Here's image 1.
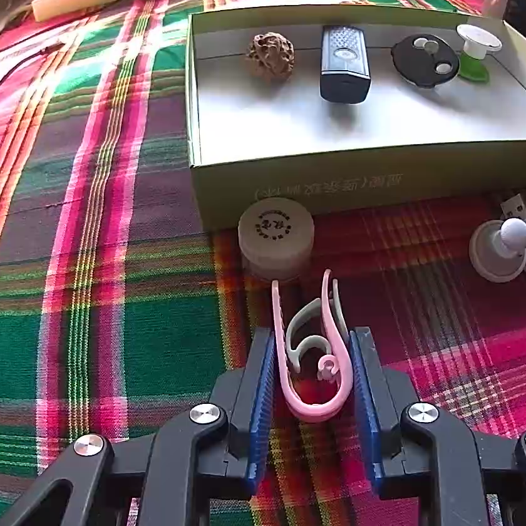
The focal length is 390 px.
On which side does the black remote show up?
Right.
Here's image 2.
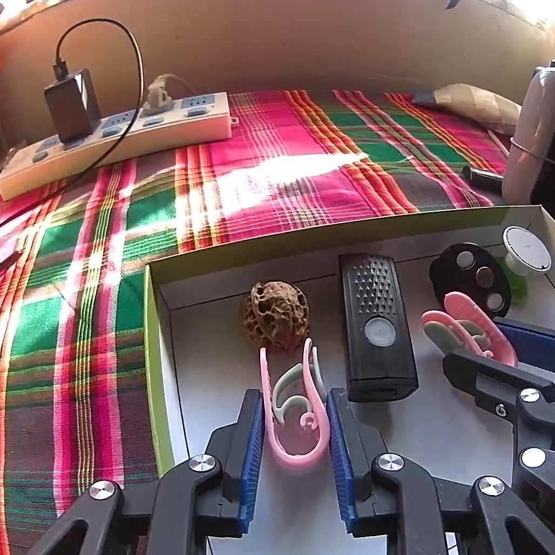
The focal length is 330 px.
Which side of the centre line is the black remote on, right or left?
Right.
